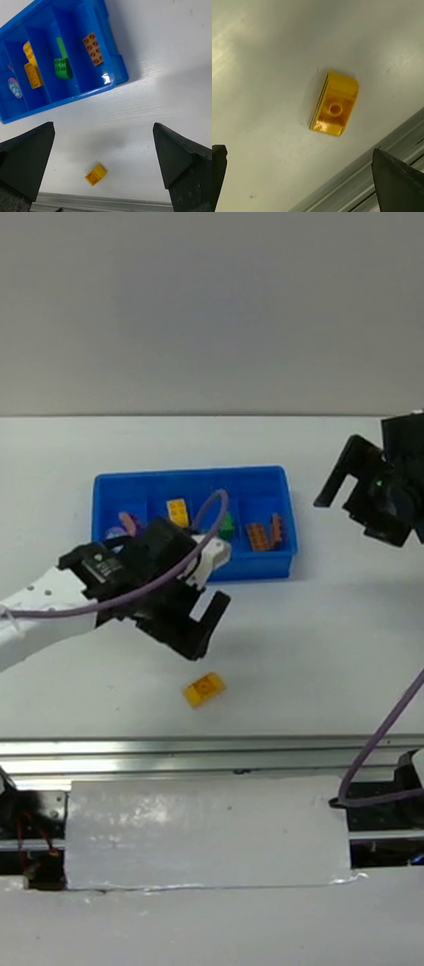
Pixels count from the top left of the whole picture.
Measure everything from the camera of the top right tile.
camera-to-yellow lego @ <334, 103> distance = 26.3 cm
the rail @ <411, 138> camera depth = 31.4 cm
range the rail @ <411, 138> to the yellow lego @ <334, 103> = 11.3 cm
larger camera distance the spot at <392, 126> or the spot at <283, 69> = The spot at <392, 126>
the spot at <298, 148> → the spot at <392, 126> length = 10.6 cm
